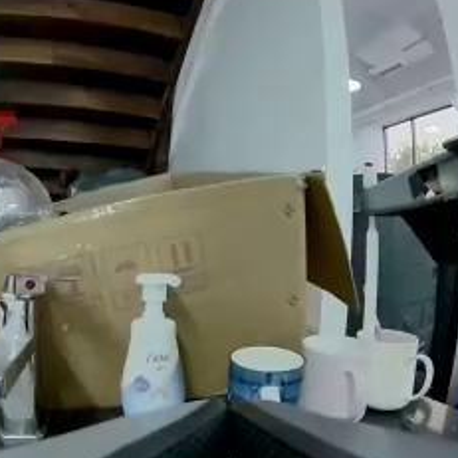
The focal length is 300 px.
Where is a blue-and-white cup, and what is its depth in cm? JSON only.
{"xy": [266, 371], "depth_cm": 25.5}
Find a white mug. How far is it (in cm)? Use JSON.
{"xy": [393, 371], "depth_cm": 33.2}
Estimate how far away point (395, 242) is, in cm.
91.1
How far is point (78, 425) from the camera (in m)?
0.285
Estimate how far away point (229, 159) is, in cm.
129.8
